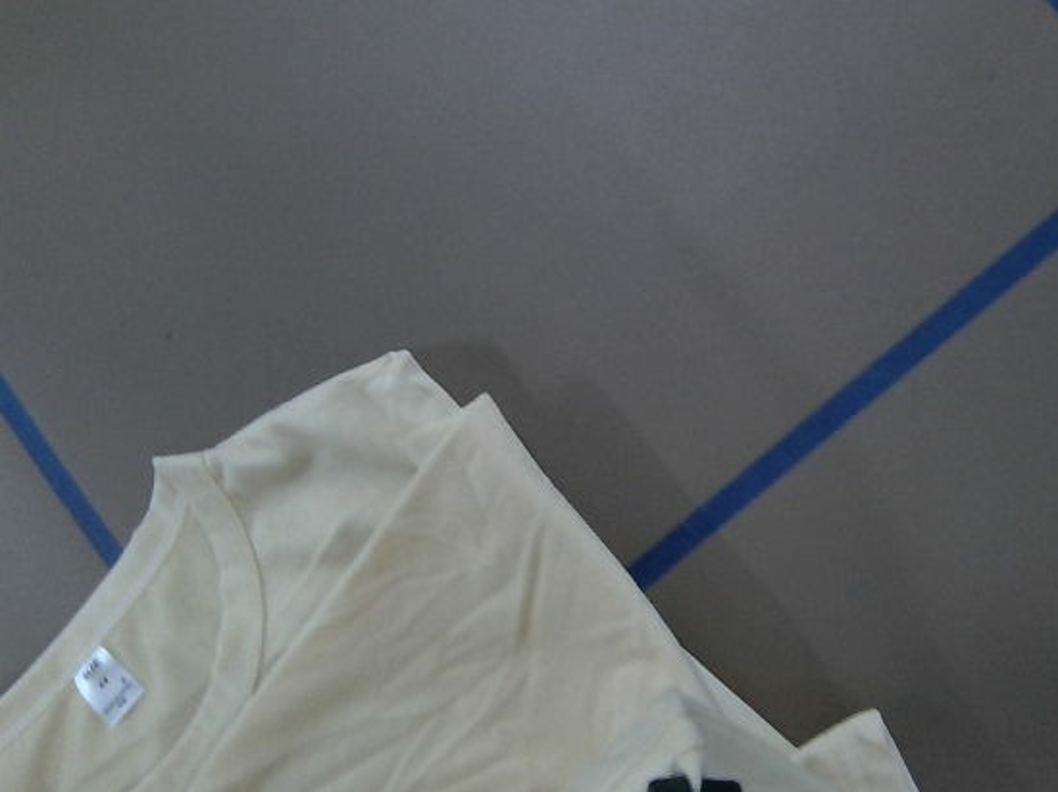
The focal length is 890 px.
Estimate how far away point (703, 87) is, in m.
0.314
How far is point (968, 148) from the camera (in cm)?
29.7
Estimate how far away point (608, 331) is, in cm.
31.7
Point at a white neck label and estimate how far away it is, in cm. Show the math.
Location: (108, 689)
Endpoints: (85, 665), (130, 710)
Span in the image = sqrt((130 - 85)^2 + (710 - 665)^2) = 64 px
Real span: about 2.6 cm
Depth = focal length * real span / span in the image = 890 * 2.6 / 64 = 36.2 cm
